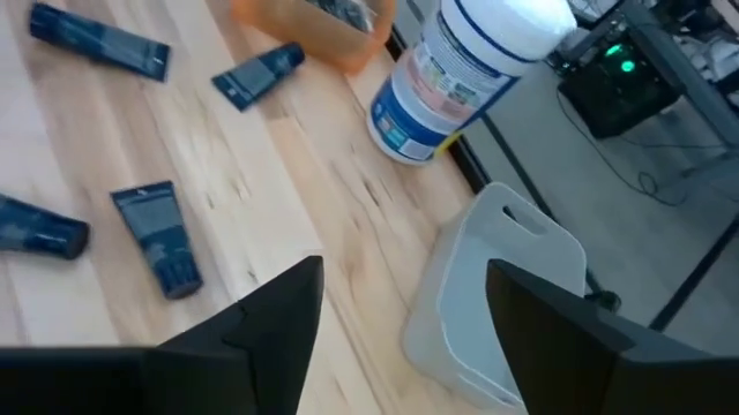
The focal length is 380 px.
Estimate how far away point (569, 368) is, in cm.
6.9
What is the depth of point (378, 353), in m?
0.34
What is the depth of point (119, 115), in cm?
33.2
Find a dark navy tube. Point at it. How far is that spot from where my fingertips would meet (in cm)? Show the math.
Where the fingertips would meet: pixel (406, 273), depth ≈ 10.9 cm
Dark navy tube: pixel (106, 44), depth ≈ 33.5 cm
Forward = object depth − fingertip depth = 33.5 − 10.9 = 22.6 cm
Right of the fingertips ≈ -24.7 cm
Down from the fingertips ≈ -16.7 cm
Distance = √(forward² + right² + down²) = √(22.6² + (-24.7)² + (-16.7)²) = 37.4 cm
